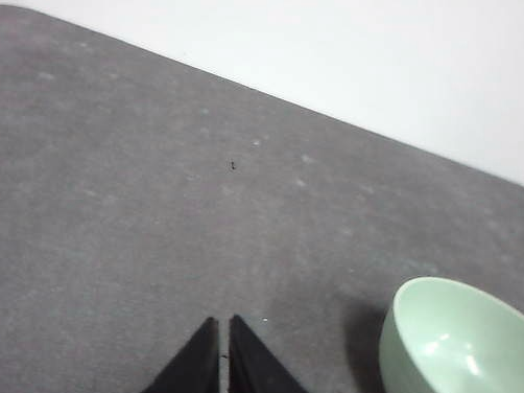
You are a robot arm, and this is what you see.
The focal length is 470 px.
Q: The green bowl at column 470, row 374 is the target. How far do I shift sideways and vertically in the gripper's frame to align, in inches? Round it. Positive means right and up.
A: (6, -5)
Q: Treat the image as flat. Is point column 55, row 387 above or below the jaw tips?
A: below
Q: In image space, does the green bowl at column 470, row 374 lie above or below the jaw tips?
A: below
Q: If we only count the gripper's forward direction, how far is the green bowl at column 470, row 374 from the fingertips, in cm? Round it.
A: 16
